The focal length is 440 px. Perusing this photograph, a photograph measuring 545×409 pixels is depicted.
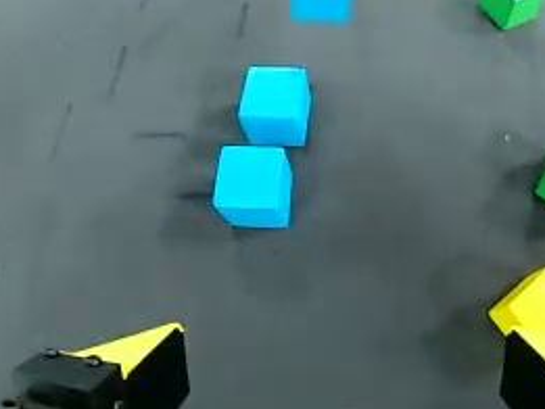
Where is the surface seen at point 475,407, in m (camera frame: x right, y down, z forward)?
(0.089, 0.096, 0.172)

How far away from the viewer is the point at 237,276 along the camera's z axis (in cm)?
21.5

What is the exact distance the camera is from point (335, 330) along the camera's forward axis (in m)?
0.197

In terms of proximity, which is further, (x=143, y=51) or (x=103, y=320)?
(x=143, y=51)

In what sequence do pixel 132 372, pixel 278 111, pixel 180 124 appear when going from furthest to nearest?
pixel 180 124
pixel 278 111
pixel 132 372

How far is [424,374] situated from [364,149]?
11.8 centimetres

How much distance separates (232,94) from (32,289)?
0.168m

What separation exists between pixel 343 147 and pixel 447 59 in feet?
0.284

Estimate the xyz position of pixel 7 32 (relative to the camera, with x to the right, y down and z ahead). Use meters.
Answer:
(-0.247, -0.146, 0.324)

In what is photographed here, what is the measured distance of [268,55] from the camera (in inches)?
10.16

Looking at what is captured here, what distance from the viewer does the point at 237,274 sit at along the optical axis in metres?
0.215

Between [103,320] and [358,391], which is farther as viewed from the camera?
[103,320]

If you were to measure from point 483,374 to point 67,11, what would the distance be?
0.385 metres

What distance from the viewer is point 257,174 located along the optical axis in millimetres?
198

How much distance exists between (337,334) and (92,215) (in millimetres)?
150

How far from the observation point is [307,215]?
0.219m

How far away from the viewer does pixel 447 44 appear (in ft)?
0.787

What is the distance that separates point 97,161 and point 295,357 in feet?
0.530

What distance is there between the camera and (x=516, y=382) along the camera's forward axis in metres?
0.086

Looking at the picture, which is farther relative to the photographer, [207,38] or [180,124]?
[207,38]

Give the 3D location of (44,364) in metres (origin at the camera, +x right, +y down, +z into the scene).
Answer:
(-0.048, 0.033, 0.077)

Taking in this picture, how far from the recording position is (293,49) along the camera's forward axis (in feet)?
0.841

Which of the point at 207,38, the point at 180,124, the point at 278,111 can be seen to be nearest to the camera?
the point at 278,111
